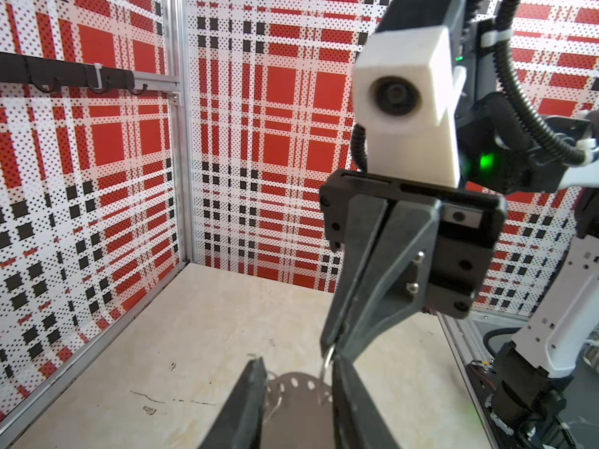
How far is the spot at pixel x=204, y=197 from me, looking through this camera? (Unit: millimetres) 766 millimetres
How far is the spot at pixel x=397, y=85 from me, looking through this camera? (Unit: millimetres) 104 millimetres
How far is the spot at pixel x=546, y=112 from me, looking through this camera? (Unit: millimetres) 562 millimetres
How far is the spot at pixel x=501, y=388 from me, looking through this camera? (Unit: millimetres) 456 millimetres
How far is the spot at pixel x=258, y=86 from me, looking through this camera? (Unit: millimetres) 632 millimetres
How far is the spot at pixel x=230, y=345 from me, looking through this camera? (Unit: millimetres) 551 millimetres
